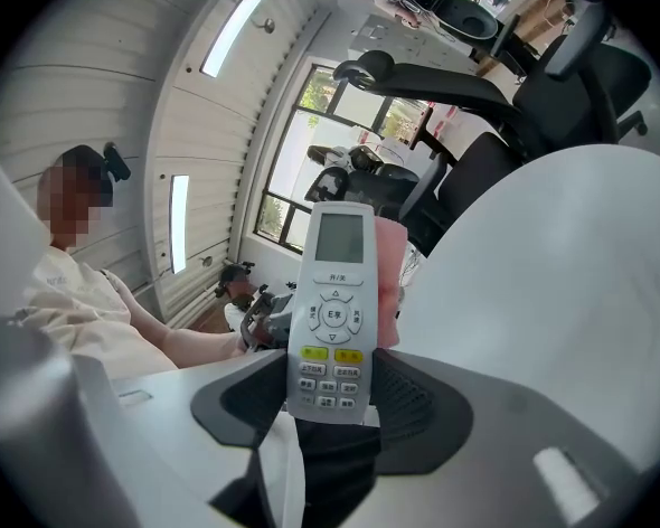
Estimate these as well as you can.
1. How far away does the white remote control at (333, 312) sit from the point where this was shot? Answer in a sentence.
I'd say 9.4 centimetres.
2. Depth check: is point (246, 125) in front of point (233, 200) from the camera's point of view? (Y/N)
Y
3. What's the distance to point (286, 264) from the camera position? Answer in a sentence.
It's 322.2 centimetres away.
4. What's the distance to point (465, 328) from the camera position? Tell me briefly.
Approximately 18.3 centimetres.
